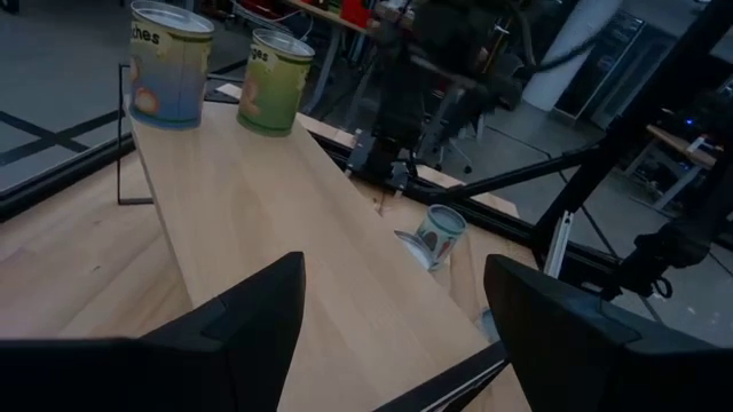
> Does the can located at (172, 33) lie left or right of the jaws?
Left
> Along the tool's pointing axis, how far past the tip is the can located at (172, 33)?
Roughly 0.246 meters
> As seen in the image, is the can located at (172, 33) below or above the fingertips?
Above
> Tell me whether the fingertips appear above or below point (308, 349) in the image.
Above
